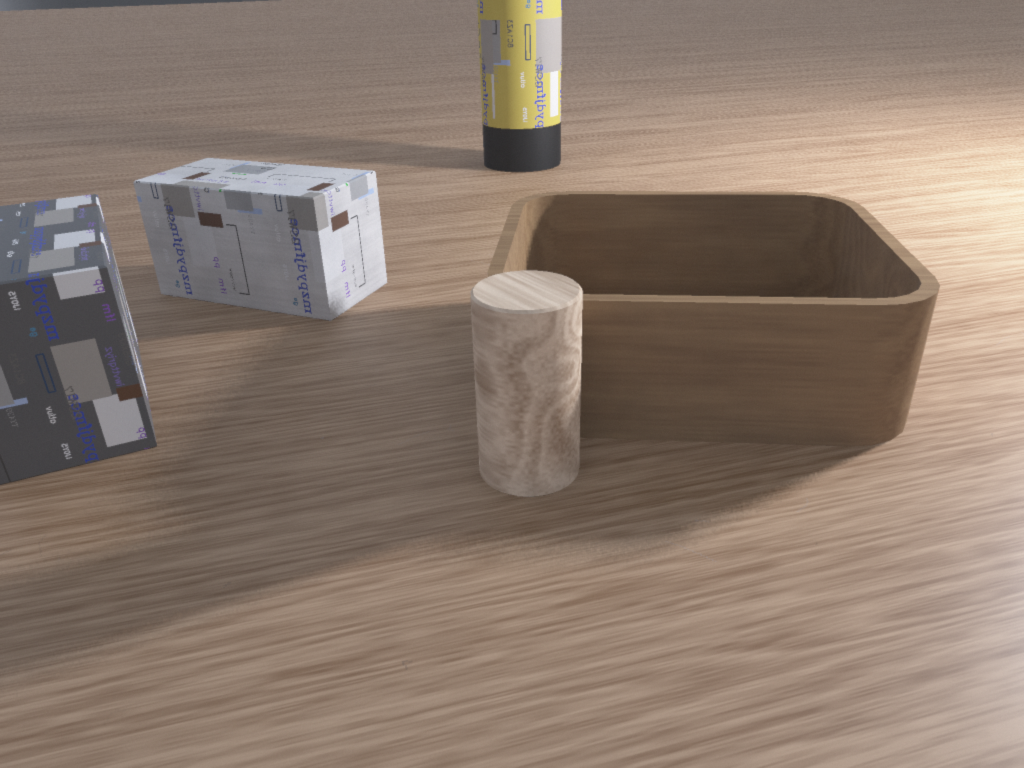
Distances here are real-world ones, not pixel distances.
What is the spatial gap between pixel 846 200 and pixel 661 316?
0.18m

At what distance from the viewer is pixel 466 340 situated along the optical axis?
1.398 feet

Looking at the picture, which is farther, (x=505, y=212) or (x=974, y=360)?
(x=505, y=212)

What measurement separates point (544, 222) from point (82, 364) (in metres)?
0.25

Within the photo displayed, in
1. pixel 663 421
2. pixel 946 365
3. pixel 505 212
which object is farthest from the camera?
pixel 505 212

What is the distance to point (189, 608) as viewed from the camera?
25.4cm

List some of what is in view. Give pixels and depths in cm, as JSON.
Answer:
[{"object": "cylinder", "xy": [527, 380], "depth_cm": 27.7}, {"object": "bin", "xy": [732, 341], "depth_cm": 31.0}]

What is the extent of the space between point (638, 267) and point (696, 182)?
282mm

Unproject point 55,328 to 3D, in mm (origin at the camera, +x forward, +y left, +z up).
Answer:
(302, 173, 21)

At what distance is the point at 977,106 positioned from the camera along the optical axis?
995 millimetres

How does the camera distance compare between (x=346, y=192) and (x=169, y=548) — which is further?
(x=346, y=192)

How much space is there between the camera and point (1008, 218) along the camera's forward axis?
59.0cm

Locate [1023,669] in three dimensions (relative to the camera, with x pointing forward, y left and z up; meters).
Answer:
(0.225, -0.145, -0.081)

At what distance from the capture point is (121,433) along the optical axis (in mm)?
330

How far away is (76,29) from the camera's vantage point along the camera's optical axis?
8.639ft

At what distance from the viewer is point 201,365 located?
0.41m

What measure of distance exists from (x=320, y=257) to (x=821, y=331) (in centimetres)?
26.3

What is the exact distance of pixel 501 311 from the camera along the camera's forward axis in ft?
0.88
